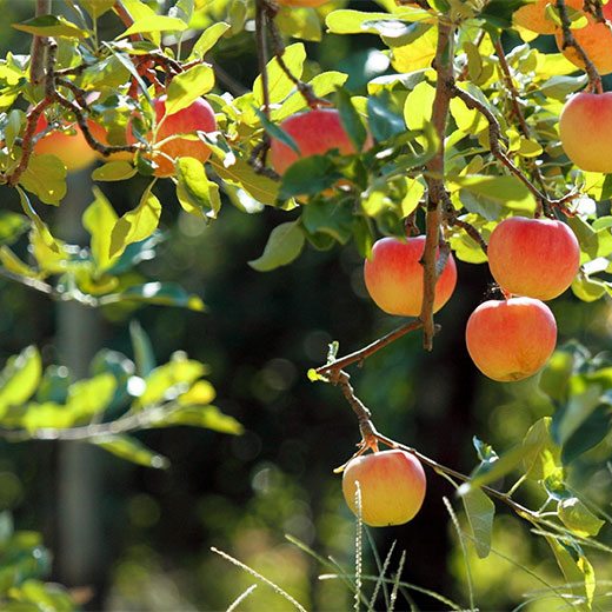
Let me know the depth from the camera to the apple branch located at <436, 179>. The camera is 1.52 meters from the apple branch located at <436, 179>.
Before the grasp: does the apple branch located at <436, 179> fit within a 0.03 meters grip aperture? Yes.
